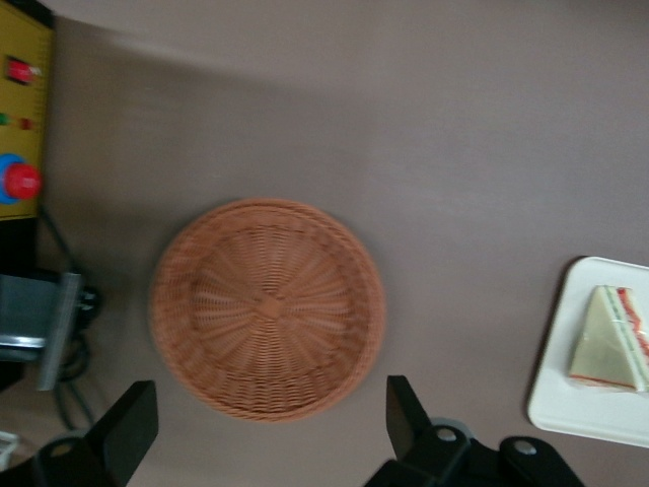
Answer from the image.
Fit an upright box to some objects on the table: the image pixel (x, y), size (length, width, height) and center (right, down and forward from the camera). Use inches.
1. round wicker basket: [265, 309], [11.2, 11.1, 2.3], [-2.8, 3.4, 20.5] in

